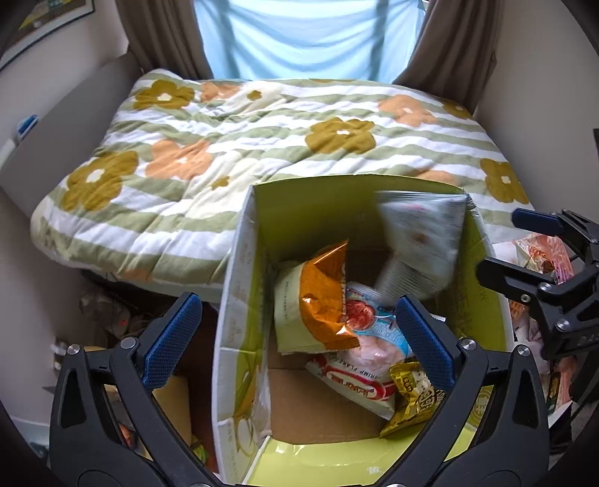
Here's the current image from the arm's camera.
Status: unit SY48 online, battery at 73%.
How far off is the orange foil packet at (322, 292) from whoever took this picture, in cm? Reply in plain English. The orange foil packet at (322, 292) is at a depth of 21.2 cm.
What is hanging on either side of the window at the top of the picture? Grey-brown curtains
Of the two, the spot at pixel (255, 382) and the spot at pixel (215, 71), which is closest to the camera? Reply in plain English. Measured from the camera, the closer of the spot at pixel (255, 382) and the spot at pixel (215, 71) is the spot at pixel (255, 382).
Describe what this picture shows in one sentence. A gripper with blue pads is over an open green-lined box of snack packets, with a flower-patterned bed and a curtained window behind it.
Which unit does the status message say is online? The status message says unit SY48 is online.
